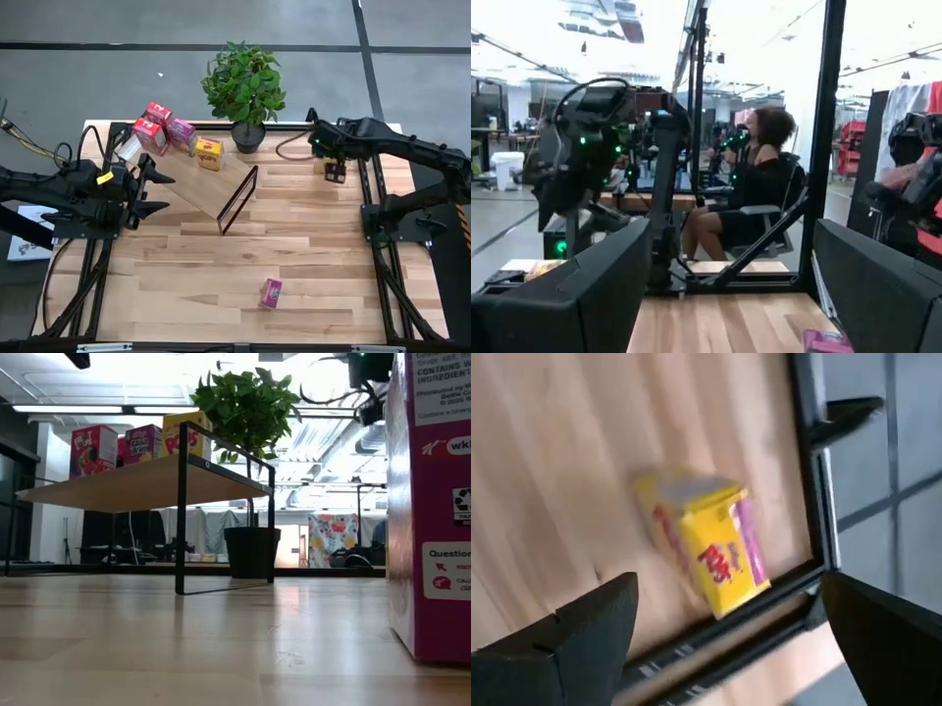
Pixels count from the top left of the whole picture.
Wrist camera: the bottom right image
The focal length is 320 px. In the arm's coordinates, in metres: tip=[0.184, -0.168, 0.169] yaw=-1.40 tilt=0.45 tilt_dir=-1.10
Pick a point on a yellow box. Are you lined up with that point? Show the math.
Yellow box: pixel (702, 540)
Going straight down, the gripper lands at: (625, 506)
Offset right in the image ≈ 0.016 m
Offset up in the image ≈ -0.001 m
Image right, in the arm's axes = (cos(yaw), sin(yaw)) = (cos(-1.40), sin(-1.40)) = (0.170, -0.985)
Image up, in the arm's axes = (-sin(yaw), cos(yaw)) = (0.985, 0.170)
Move = offset right × image right + offset up × image up = 0.016 × (0.170, -0.985) + (-0.001) × (0.985, 0.170) = (0.002, -0.016) m
New position = tip + move = (0.184, -0.168) + (0.002, -0.016) = (0.186, -0.184) m
Length of the move = √(0.002² + (-0.016)²) = 0.016 m
Lined up (within 0.02 m)? 0.016 < 0.02, so yes
